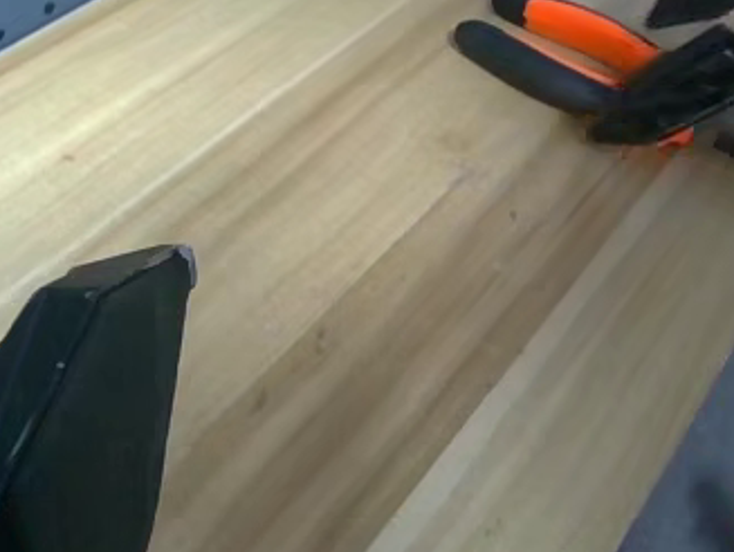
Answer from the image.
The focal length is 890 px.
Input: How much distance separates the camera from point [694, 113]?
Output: 31.3 cm
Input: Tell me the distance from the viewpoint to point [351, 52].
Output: 36.9 cm
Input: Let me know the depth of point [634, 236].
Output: 31.5 cm
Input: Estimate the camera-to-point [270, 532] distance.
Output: 24.5 cm
